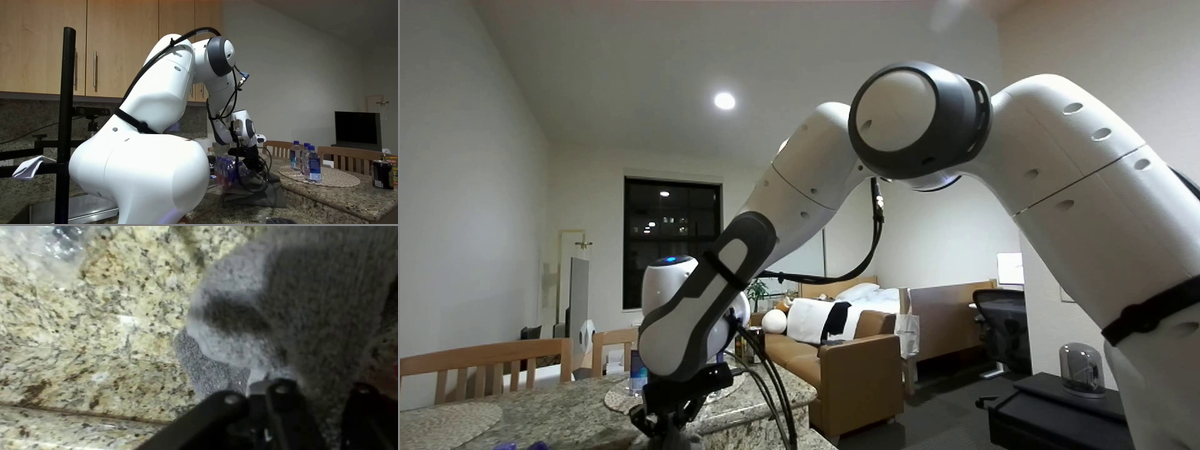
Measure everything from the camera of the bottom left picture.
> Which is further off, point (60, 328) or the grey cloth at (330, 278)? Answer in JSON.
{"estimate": "point (60, 328)"}
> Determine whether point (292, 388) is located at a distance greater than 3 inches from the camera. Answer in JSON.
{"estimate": true}
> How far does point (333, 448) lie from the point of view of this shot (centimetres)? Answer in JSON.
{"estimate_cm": 12.1}
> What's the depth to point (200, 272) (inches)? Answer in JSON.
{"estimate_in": 11.8}
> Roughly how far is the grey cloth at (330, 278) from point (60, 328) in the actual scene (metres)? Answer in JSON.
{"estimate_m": 0.301}
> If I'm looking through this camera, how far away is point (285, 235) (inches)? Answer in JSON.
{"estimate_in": 4.9}
